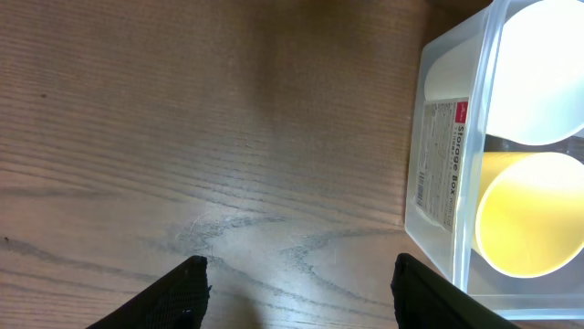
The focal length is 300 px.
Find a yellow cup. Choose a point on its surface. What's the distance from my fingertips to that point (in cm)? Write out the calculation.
Where the fingertips would meet: pixel (291, 270), depth ≈ 9.5 cm
Yellow cup: pixel (530, 211), depth ≈ 20.1 cm
Ahead = object depth - fingertip depth = 20.1 - 9.5 = 10.6 cm
Right of the fingertips ≈ 16.3 cm
Down from the fingertips ≈ -0.2 cm
Total distance = √(ahead² + right² + down²) = √(10.6² + 16.3² + (-0.2)²) = 19.4 cm
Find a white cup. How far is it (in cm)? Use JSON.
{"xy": [536, 111], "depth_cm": 17.3}
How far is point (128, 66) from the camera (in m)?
0.23
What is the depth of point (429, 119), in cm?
22.4
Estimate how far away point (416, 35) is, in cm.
23.7
